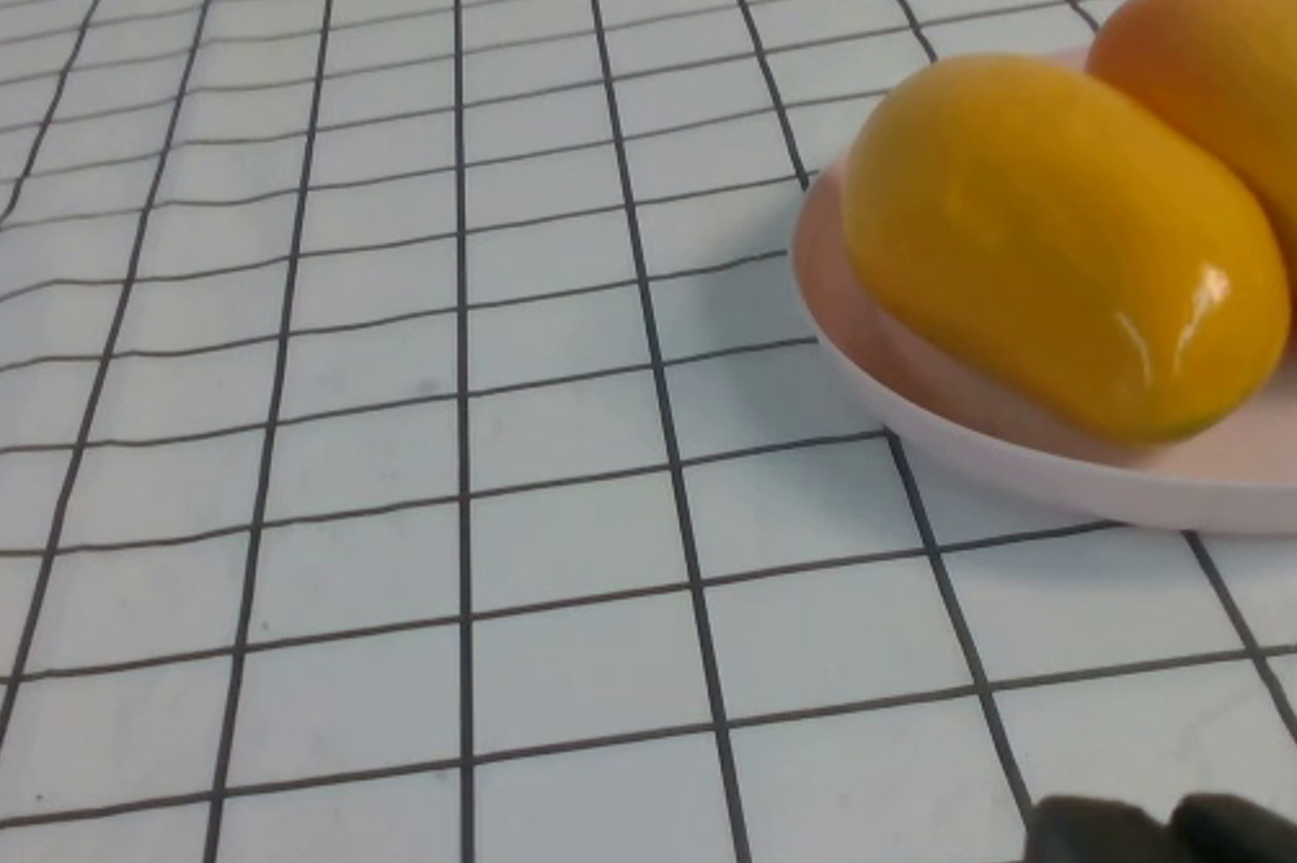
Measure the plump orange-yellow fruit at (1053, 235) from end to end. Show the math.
True size ≈ 10.0 cm
Endpoints: (868, 121), (1273, 370)
Apparent size = √((1273 − 868)² + (370 − 121)²) = 475 px
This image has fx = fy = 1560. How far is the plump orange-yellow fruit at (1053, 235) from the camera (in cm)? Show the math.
Distance = focal length × true size / apparent size = 1560 × 10.0 / 475 = 32.8 cm
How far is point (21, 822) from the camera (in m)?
0.297
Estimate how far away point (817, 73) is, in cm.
46.9
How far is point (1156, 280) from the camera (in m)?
0.287
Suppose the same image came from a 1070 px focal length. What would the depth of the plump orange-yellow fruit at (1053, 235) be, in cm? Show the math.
Distance = focal length × true size / apparent size = 1070 × 10.0 / 475 = 22.5 cm
